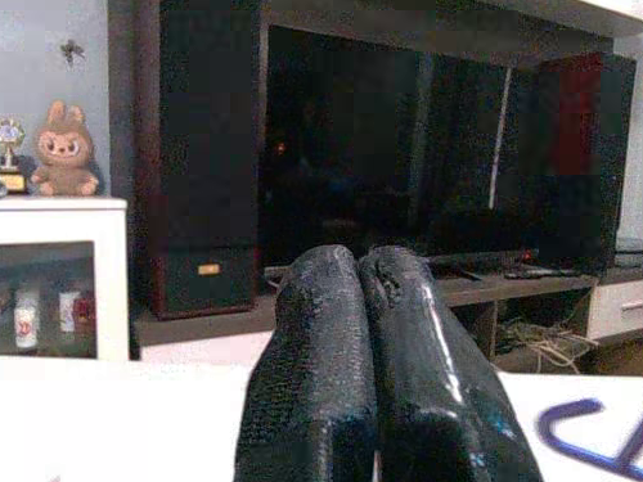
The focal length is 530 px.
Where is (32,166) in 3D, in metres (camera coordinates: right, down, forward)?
(-0.717, -0.185, 1.286)

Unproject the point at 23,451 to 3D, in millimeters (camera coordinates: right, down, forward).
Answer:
(-255, 180, 444)

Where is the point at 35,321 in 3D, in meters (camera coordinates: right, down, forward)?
(-0.587, 0.166, 1.065)

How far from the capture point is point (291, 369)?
0.065 meters

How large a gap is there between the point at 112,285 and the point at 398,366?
1097mm

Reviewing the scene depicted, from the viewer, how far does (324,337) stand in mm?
68

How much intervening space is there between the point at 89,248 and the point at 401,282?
113.8 centimetres

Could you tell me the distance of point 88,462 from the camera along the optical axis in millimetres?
372

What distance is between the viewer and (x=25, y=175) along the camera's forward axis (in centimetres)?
127.0

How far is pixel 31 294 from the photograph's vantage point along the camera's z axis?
42.95 inches

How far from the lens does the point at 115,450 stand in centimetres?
38.8

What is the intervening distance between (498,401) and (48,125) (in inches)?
54.81

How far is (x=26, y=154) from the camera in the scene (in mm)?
1276

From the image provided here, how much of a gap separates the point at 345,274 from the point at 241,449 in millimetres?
32

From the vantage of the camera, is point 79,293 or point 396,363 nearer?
point 396,363

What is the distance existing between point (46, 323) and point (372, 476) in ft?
3.945

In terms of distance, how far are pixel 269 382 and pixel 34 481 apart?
43.6 cm

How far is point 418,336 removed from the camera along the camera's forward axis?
0.068m

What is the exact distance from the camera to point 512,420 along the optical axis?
64 millimetres
